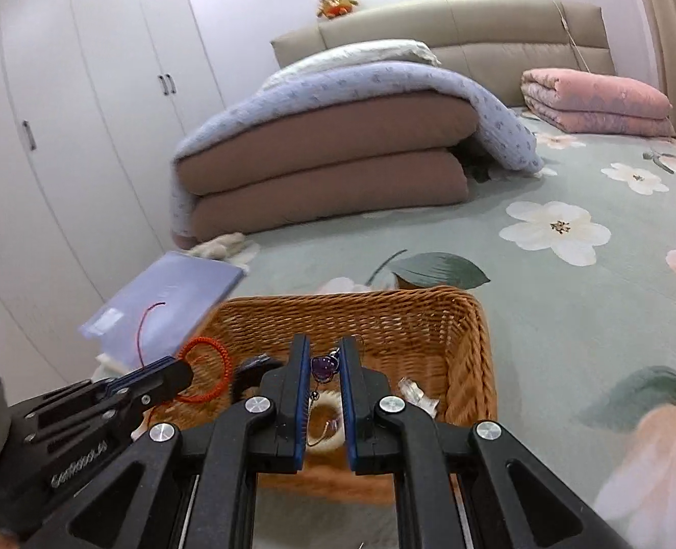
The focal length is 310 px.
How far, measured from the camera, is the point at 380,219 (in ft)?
1.81

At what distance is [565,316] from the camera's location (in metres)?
0.27

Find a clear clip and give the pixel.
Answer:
(416,394)

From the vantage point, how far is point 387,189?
1.794 ft

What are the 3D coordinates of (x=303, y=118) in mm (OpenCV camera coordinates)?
(-60, -285, 519)

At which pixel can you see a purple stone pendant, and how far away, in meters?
(324, 366), 0.111 meters

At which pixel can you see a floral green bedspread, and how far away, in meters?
[582, 333], 0.244 meters

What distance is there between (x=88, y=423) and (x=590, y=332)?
0.40 meters

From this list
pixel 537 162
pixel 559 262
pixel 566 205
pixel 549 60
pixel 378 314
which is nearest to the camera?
pixel 378 314

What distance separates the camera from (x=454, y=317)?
0.853 ft

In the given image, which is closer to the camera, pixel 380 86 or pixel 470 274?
pixel 470 274

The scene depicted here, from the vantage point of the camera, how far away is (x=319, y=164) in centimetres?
56.1

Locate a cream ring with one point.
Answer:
[327,417]

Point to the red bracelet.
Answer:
(212,366)

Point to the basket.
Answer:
(429, 295)

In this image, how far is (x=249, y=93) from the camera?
1.65 m

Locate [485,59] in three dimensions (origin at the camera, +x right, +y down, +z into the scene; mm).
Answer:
(715, -1004, 1099)

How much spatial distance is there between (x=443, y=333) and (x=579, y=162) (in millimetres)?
669

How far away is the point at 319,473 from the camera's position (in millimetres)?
165

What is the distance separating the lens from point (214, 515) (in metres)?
0.04

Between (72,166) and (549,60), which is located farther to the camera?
(549,60)

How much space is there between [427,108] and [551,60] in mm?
1275

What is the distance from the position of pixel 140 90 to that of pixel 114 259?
0.82 meters
